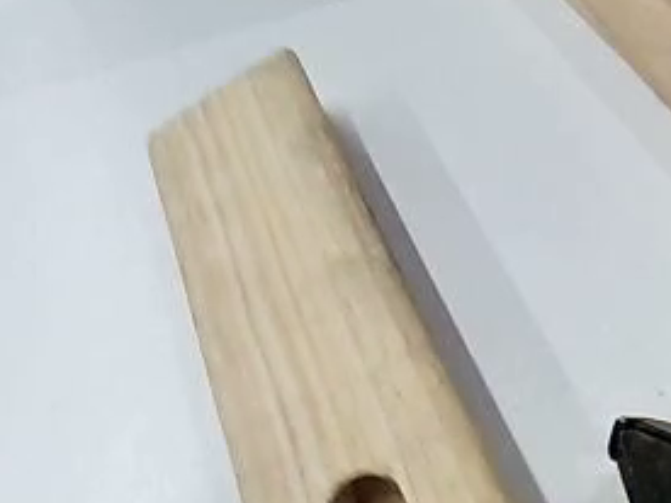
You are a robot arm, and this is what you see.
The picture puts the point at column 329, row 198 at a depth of 15 centimetres.
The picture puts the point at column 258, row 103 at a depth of 17 centimetres.
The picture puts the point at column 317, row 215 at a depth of 15 centimetres.
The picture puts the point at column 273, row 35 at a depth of 22 centimetres.
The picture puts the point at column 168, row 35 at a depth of 23 centimetres.
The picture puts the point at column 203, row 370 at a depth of 15 centimetres.
